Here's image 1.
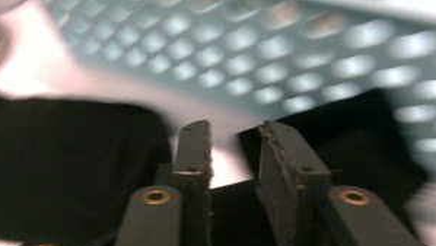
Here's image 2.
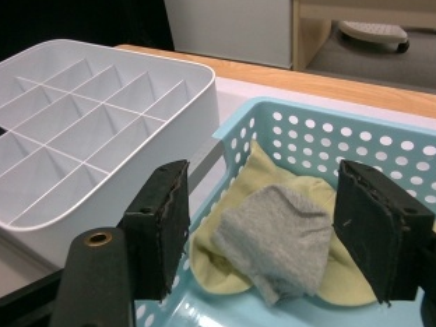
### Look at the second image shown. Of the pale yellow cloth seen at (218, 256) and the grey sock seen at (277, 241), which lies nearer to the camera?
Of the pale yellow cloth seen at (218, 256) and the grey sock seen at (277, 241), the one in front from the camera's view is the grey sock.

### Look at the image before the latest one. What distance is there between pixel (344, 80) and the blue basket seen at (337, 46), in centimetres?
As the crow flies, pixel (344, 80) to the blue basket seen at (337, 46) is 1.8 centimeters.

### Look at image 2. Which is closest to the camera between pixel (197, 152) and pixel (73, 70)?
Of pixel (197, 152) and pixel (73, 70), the shallower in depth is pixel (197, 152).

